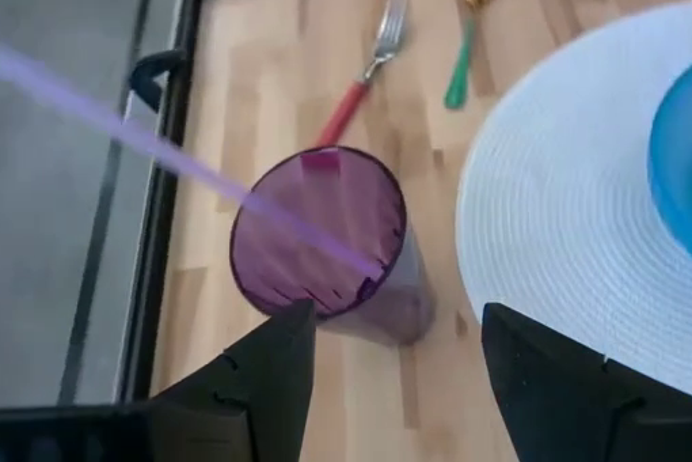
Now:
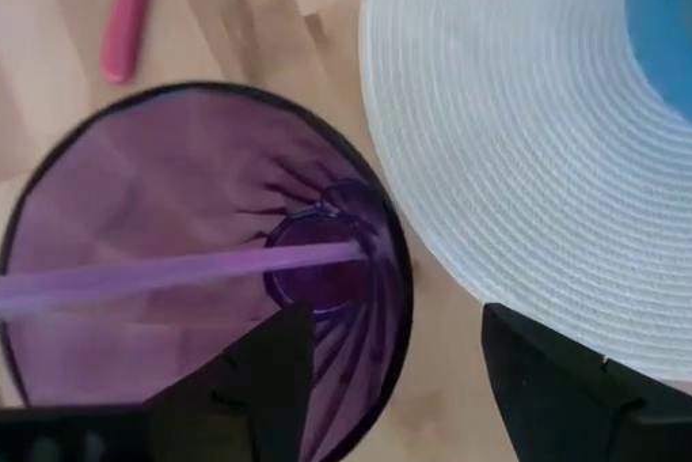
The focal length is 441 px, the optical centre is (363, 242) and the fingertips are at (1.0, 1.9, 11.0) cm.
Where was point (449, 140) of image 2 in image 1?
[511, 247]
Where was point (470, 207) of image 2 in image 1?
[515, 296]
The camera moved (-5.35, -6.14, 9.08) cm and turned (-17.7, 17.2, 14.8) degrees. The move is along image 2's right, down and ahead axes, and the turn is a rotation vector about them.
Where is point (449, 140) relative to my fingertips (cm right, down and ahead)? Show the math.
Match in image 1: (511, 247)
Lens distortion: small
With the camera's turn undone = (511, 247) rotated by (17.7, -17.2, -14.8) degrees = (357, 89)
Shift in x = 357 - 449 = -92 px
Pixels from centre = 357 - 363 = -6 px
Depth = (focal length × move right - pixels from centre × move ahead) / shift = (441 × (-5.35) - (-6) × 9.08) / (-92) = (-2359.35 - (-54.48)) / (-92) = -2304.87 / (-92) = 25.1 cm
Right of the camera = (x - centre x) × depth / focal length = (449 - 363) × 25.1 / 441 = 4.9 cm
Down from the camera = (y - centre y) × depth / focal length = (140 - 242) × 25.1 / 441 = -5.8 cm
Offset = (right, down, depth) - fingertips = (4.9, -5.8, 25.1) - (1.0, 1.9, 11.0) = (3.9, -7.7, 14.1) cm
Between the fingers? no
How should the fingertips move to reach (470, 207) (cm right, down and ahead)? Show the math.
Match in image 1: (515, 296)
Lens distortion: small
With the camera's turn undone = (515, 296) rotated by (17.7, -17.2, -14.8) degrees = (370, 137)
Shift in x = 370 - 470 = -100 px
Pixels from centre = 370 - 363 = 7 px
Depth = (focal length × move right - pixels from centre × move ahead) / shift = (441 × (-5.35) - 7 × 9.08) / (-100) = (-2359.35 - 63.56) / (-100) = -2422.91 / (-100) = 24.2 cm
Right of the camera = (x - centre x) × depth / focal length = (470 - 363) × 24.2 / 441 = 5.9 cm
Down from the camera = (y - centre y) × depth / focal length = (207 - 242) × 24.2 / 441 = -1.9 cm
Offset = (right, down, depth) - fingertips = (5.9, -1.9, 24.2) - (1.0, 1.9, 11.0) = (4.9, -3.8, 13.2) cm
Between the fingers? no
